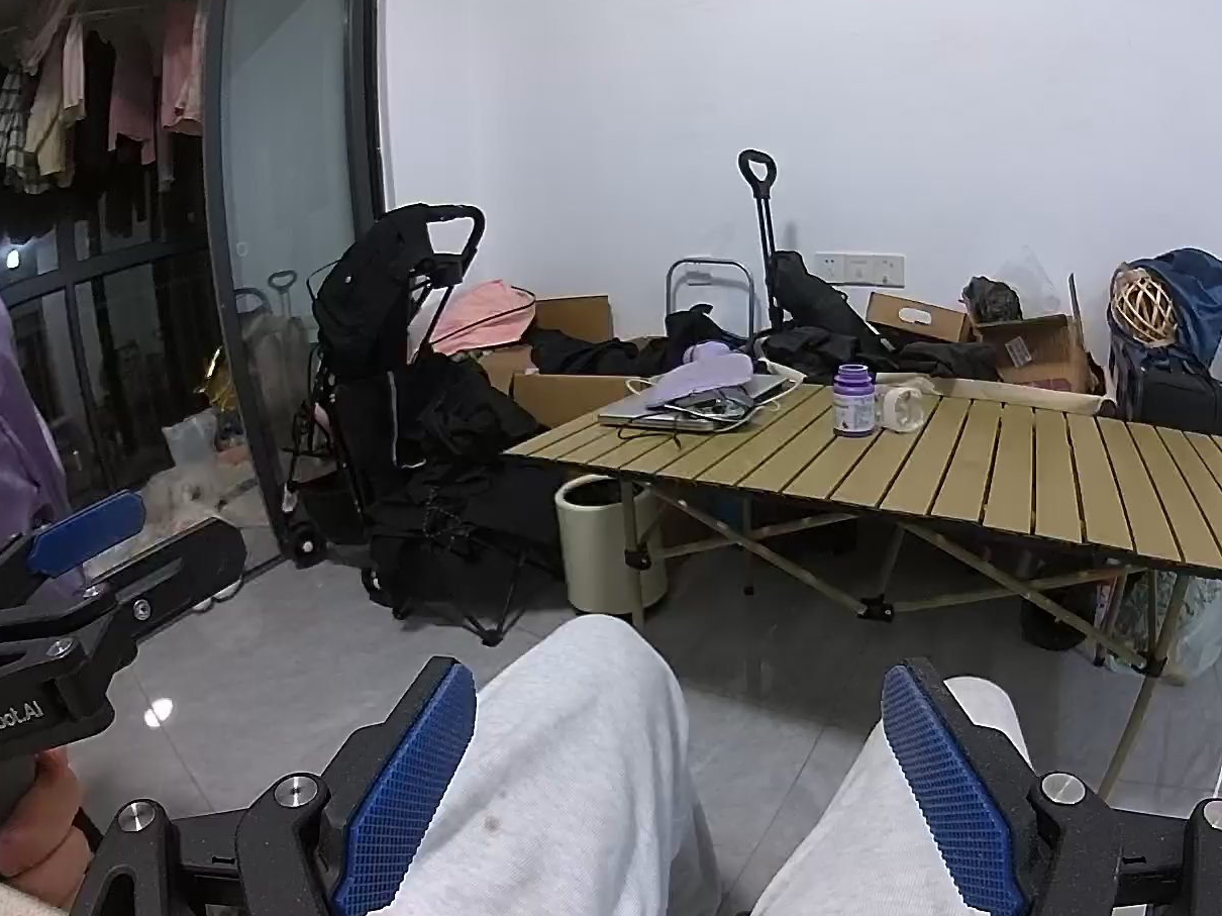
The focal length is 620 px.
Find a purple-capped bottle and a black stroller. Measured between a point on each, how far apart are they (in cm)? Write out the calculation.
Purple-capped bottle: pixel (853, 385), depth ≈ 84.2 cm
Black stroller: pixel (422, 498), depth ≈ 122.4 cm
Offset in the image plane ≈ 79.6 cm
Depth offset = 122.4 - 84.2 = 38.2 cm
Straight-line distance = sqrt(offset in the image plane^2 + depth offset^2) = sqrt(79.6^2 + 38.2^2) = 88.3 cm
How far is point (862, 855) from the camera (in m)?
0.260
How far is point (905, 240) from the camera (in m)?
1.443
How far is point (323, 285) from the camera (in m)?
1.101
